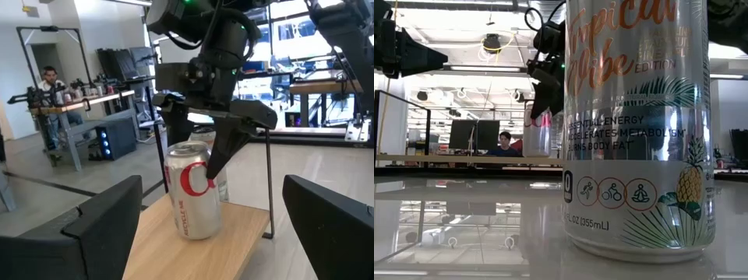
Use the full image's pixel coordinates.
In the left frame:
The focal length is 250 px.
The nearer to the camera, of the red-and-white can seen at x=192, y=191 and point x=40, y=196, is the red-and-white can seen at x=192, y=191.
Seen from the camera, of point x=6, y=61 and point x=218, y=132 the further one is point x=6, y=61.
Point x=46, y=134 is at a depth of 3.04 m.
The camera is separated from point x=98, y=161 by 3.28 m.
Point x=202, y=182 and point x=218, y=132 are 0.07 m apart.
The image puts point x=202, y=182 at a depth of 0.31 m.
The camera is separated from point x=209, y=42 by 0.30 m.
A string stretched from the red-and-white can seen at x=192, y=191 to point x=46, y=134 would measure 3.22 m.
